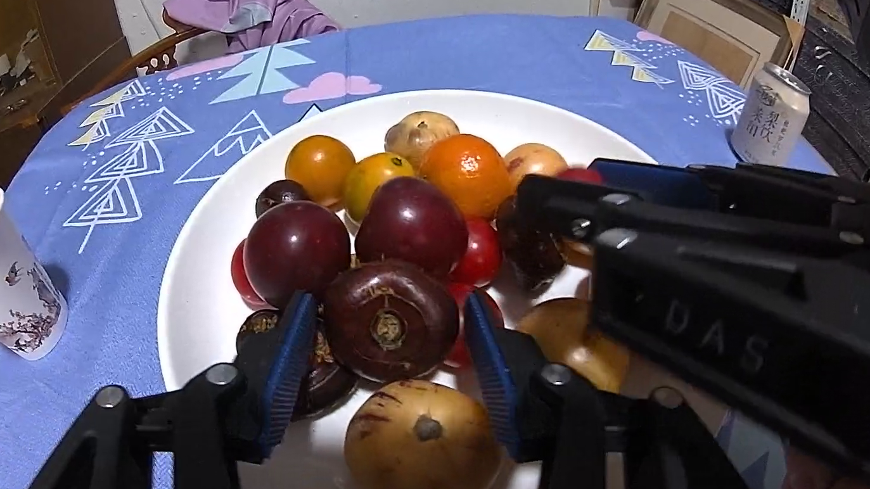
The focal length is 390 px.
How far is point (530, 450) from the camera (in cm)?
6.3
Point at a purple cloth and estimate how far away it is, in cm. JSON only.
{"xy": [255, 8], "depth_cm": 81.6}
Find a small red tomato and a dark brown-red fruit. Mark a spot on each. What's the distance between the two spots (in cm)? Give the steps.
Small red tomato: at (480, 263), depth ≈ 15.1 cm
Dark brown-red fruit: at (413, 223), depth ≈ 12.7 cm
Offset in the image plane ≈ 3.3 cm
Depth offset = 15.1 − 12.7 = 2.4 cm
Straight-line distance = √(offset in the image plane² + depth offset²) = √(3.3² + 2.4²) = 4.1 cm
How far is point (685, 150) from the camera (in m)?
0.25
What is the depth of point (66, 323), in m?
0.16
